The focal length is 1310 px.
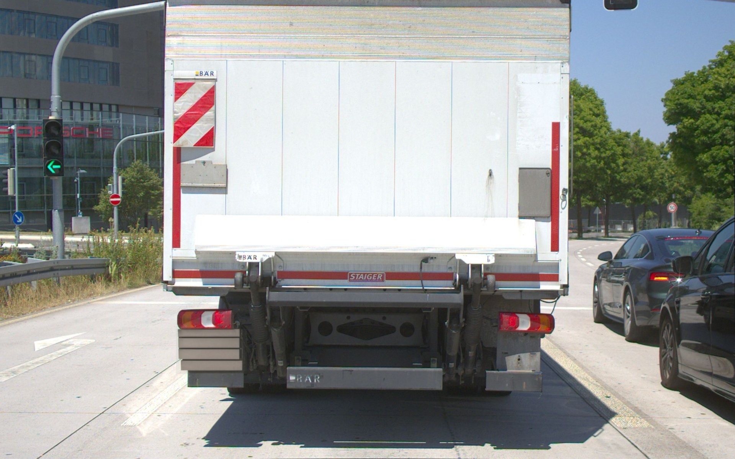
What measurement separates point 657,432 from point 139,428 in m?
3.71

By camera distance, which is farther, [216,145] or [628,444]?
[628,444]

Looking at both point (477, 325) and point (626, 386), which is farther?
point (626, 386)

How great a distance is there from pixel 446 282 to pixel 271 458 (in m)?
1.55

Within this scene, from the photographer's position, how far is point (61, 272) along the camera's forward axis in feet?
74.1

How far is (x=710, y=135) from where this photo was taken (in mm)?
71512

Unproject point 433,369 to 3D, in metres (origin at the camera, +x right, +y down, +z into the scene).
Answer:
(0.45, 0.93, 8.49)

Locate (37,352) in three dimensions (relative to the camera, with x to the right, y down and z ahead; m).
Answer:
(-3.58, 1.39, 14.34)

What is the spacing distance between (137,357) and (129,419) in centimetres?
422

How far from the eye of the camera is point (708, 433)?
9.30 meters

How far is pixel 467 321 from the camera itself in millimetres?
10231

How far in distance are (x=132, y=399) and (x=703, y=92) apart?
211 feet

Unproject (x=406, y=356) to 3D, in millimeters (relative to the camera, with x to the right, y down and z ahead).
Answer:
(273, 862, 8642)

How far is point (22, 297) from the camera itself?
800 inches

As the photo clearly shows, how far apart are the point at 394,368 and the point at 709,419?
290 cm

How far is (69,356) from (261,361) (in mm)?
6092

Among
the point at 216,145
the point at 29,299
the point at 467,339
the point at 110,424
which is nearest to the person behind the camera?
the point at 216,145

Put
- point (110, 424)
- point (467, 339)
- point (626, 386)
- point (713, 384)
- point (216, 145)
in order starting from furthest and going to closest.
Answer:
point (626, 386) > point (713, 384) > point (467, 339) > point (110, 424) > point (216, 145)

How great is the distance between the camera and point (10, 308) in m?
19.6

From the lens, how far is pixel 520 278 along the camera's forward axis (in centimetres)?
797

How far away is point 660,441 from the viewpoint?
29.4ft

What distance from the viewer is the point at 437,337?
838 cm

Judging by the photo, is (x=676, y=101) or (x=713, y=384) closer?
(x=713, y=384)
